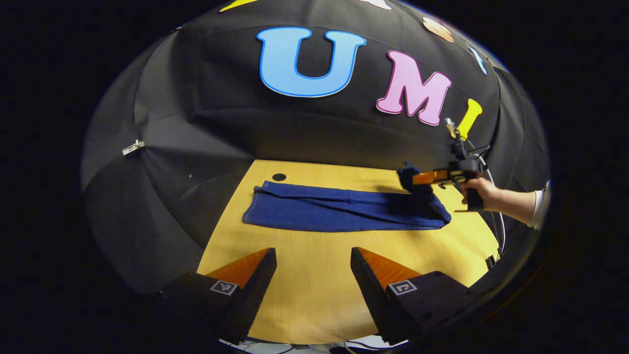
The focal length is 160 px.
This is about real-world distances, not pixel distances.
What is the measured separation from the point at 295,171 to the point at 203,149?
41.4 centimetres

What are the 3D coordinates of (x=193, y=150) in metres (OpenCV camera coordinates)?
(-0.490, -0.139, 0.494)

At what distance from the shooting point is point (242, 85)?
39.0 centimetres

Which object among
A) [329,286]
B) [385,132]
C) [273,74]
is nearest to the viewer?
[329,286]

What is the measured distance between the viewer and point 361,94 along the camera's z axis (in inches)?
17.43

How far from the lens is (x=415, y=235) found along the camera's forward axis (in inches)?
15.45

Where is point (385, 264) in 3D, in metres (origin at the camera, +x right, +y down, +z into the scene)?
(0.059, 0.080, 0.104)

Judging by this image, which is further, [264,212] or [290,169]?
[290,169]

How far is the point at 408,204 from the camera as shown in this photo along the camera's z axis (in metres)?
0.523

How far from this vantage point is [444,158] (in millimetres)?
668

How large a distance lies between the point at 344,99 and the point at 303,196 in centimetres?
39.9

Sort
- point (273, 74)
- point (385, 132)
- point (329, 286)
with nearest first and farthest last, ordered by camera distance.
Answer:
point (329, 286) → point (273, 74) → point (385, 132)

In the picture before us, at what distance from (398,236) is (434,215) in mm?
226

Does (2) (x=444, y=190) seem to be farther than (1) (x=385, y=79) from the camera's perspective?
Yes

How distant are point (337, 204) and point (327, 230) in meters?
0.122

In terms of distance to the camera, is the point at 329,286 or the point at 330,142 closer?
the point at 329,286

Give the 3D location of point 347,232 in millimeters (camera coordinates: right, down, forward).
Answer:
(93, 163, 405)

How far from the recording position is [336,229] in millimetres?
409

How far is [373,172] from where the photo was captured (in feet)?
2.321

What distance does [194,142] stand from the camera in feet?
1.586

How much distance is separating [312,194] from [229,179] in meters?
0.416

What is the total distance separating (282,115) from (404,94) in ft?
1.515

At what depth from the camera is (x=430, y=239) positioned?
37.4 cm
